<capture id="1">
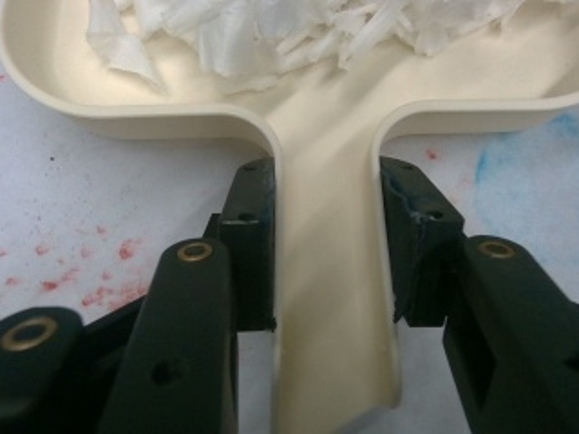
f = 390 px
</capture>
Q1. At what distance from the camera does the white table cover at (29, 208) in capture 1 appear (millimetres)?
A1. 125 millimetres.

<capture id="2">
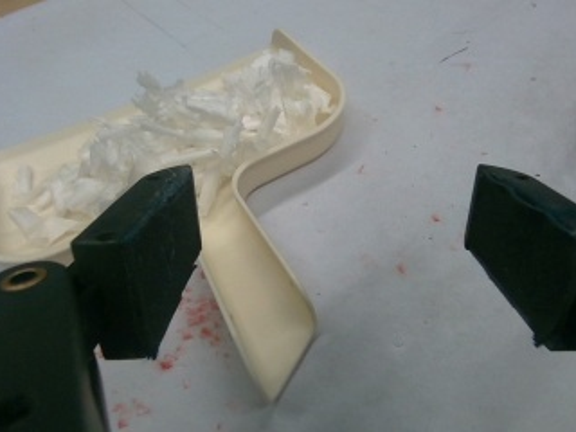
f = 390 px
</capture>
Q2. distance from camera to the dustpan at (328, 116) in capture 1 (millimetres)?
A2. 114 millimetres.

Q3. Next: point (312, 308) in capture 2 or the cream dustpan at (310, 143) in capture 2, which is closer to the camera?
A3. Point (312, 308) in capture 2.

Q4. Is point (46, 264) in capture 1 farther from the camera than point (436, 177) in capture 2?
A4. No.

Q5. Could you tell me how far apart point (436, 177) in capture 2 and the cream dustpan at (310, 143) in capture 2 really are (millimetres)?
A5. 60 millimetres.

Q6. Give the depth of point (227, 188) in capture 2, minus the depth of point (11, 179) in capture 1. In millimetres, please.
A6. 60 millimetres.

